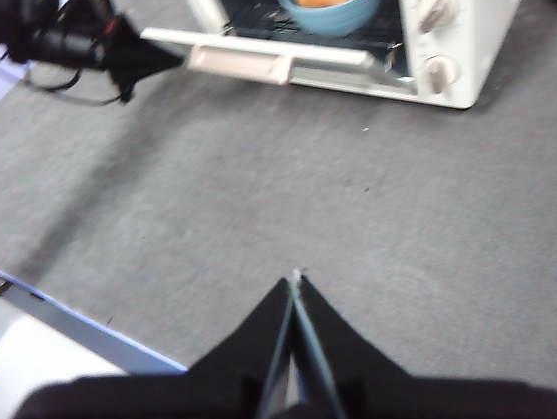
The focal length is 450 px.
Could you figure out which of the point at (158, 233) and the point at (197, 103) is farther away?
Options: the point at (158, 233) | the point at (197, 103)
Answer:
the point at (197, 103)
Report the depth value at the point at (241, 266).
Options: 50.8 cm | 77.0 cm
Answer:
50.8 cm
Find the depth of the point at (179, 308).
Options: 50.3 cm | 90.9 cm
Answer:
50.3 cm
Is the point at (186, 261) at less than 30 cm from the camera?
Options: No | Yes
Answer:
No
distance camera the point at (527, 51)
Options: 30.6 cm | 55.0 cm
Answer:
55.0 cm
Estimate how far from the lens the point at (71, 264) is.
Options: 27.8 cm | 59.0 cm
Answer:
59.0 cm
